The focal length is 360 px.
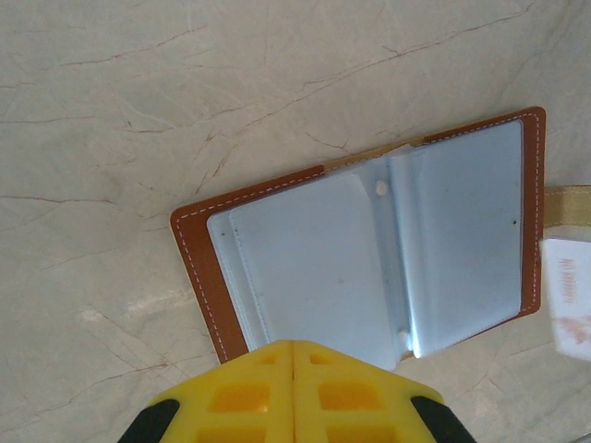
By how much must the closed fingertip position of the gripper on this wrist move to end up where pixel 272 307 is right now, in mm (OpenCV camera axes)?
(-7, -3, 44)

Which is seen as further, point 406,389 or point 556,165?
point 556,165

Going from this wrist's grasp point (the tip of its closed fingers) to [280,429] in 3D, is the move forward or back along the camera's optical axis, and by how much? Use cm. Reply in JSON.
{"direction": "back", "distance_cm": 3.8}

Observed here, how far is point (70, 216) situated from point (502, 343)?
216 mm

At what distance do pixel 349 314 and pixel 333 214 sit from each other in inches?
1.73

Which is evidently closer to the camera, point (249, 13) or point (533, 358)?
point (249, 13)

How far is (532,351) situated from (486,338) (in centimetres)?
4.0

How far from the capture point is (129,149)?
0.382ft

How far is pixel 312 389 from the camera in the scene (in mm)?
66

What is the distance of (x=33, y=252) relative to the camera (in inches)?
4.60

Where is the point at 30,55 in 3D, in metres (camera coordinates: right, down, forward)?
(-0.074, -0.048, 0.102)

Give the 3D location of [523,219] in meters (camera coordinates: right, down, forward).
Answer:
(0.106, -0.002, 0.164)

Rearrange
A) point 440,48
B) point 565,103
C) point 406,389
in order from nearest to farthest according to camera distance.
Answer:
point 406,389
point 440,48
point 565,103

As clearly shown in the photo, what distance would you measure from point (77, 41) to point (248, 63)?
1.99 inches

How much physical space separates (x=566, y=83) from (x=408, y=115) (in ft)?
0.266

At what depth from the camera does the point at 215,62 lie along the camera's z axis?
4.59 inches

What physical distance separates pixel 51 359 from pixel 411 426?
12.8cm

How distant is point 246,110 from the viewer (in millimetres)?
124

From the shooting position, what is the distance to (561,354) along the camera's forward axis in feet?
0.711

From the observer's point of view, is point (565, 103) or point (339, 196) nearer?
point (339, 196)

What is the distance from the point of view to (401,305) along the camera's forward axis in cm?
15.5

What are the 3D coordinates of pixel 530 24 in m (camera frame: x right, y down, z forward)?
(0.098, -0.081, 0.146)

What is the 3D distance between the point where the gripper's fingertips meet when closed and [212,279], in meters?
0.050

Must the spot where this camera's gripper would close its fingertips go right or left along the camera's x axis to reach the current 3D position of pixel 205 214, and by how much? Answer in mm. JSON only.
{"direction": "left", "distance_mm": 30}

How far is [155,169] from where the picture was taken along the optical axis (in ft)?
0.395

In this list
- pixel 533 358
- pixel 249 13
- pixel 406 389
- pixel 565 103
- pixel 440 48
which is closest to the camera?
pixel 406 389

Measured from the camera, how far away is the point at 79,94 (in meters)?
0.108
